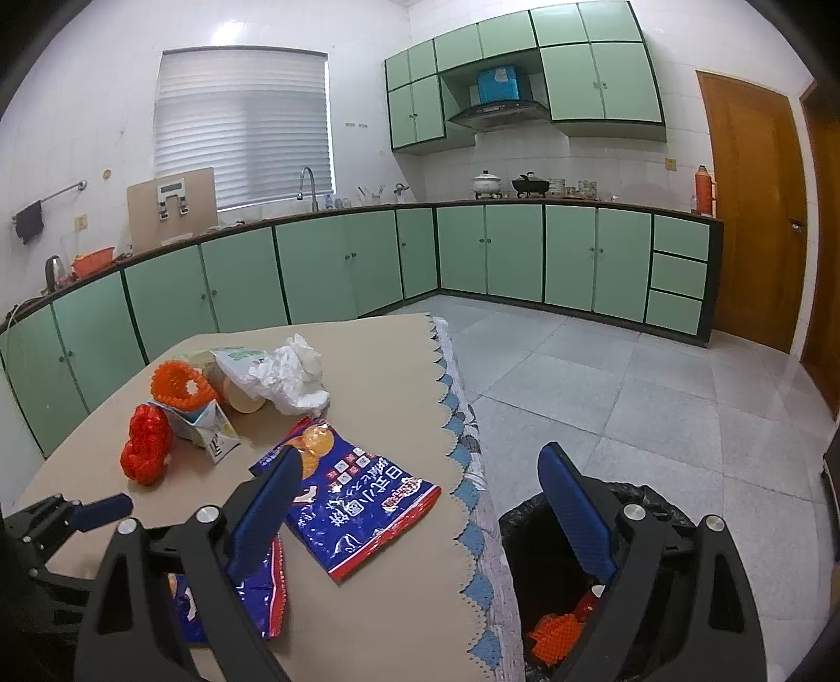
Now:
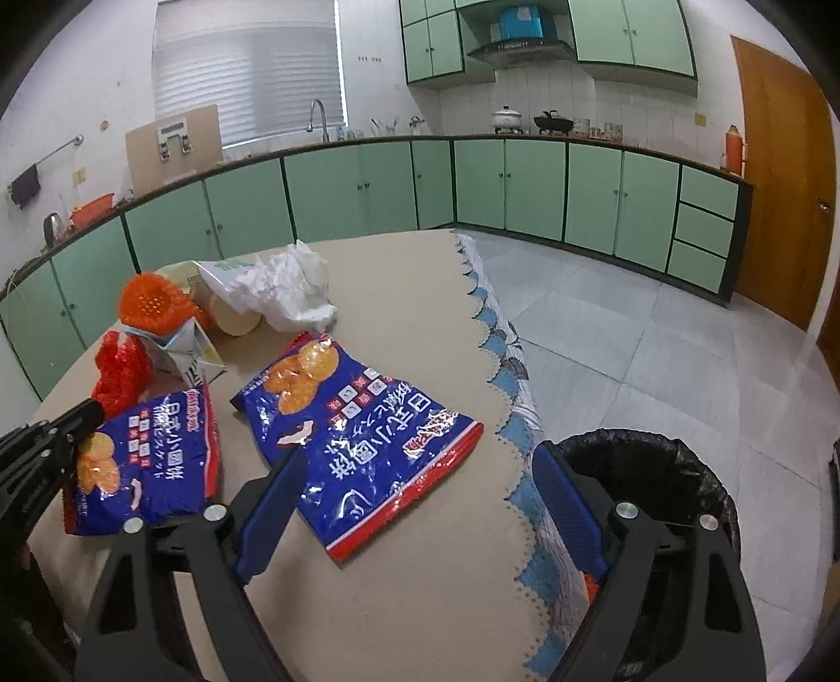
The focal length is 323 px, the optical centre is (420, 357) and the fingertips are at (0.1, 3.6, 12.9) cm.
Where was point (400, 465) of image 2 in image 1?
[380, 517]
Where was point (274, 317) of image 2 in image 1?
[281, 404]
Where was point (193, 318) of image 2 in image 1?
[214, 400]
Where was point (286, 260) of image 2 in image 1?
[287, 354]
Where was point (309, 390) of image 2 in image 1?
[312, 463]
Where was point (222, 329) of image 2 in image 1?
[233, 406]
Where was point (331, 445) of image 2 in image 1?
[330, 503]
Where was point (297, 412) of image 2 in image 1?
[304, 479]
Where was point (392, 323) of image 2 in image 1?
[374, 408]
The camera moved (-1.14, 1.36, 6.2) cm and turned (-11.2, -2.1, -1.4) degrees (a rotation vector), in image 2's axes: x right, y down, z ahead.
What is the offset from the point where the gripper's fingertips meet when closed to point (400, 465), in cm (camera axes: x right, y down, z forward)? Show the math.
Match in image 1: (380, 517)
Lens distortion: too large to triangulate
Depth by eye ≈ 13.4 cm
Right of the camera ≈ -0.9 cm
Down from the camera ≈ 4.7 cm
Offset = (right, down, depth) − fingertips = (-0.9, 4.7, 13.4) − (0.1, 3.6, 12.9) = (-1.0, 1.1, 0.5) cm
Between the fingers? maybe
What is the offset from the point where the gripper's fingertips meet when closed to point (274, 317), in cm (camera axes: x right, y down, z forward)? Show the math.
Match in image 1: (281, 404)
Lens distortion: too large to triangulate
Depth by eye ≈ 20.5 cm
Right of the camera ≈ -10.0 cm
Down from the camera ≈ -2.7 cm
Offset = (right, down, depth) − fingertips = (-10.0, -2.7, 20.5) − (0.1, 3.6, 12.9) = (-10.1, -6.3, 7.6) cm
Between the fingers? no
